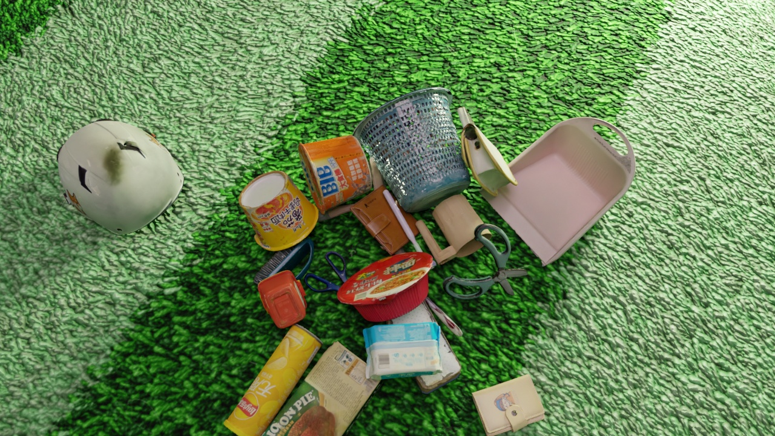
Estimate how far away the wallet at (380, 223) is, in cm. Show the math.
Edges: (364, 197), (408, 243)
True size parallel to the image plane ~ 13.1 cm
Size in the image = sqrt((408 - 364)**2 + (243 - 197)**2) = 64 px
Focal length ~ 560 px
Distance from the camera = focal length * true size / size in the image = 560 * 13.1 / 64 = 114.6 cm
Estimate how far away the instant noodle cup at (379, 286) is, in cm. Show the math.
Edges: (338, 300), (432, 257)
True size parallel to the image plane ~ 19.4 cm
Size in the image = sqrt((432 - 338)**2 + (300 - 257)**2) = 103 px
Distance from the camera = focal length * true size / size in the image = 560 * 19.4 / 103 = 105.5 cm
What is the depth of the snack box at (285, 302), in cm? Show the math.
Edges: (273, 275), (295, 323)
True size parallel to the image plane ~ 10.1 cm
Size in the image = sqrt((295 - 273)**2 + (323 - 275)**2) = 53 px
Distance from the camera = focal length * true size / size in the image = 560 * 10.1 / 53 = 106.7 cm
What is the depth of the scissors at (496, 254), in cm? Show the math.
Edges: (500, 228), (458, 299)
True size parallel to the image plane ~ 16.0 cm
Size in the image = sqrt((500 - 458)**2 + (299 - 228)**2) = 82 px
Distance from the camera = focal length * true size / size in the image = 560 * 16.0 / 82 = 109.3 cm
